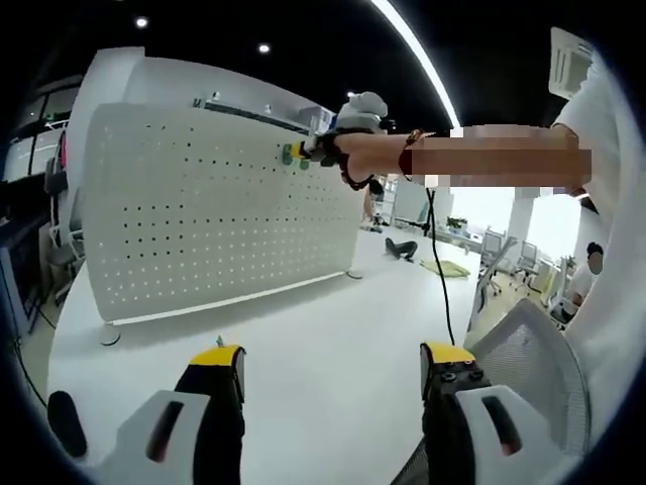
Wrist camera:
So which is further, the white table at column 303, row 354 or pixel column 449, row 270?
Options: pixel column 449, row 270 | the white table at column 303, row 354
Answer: pixel column 449, row 270
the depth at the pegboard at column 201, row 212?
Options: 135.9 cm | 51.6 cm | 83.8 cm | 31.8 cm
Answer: 31.8 cm
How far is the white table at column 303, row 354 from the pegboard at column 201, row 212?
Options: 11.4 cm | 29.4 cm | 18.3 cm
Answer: 29.4 cm
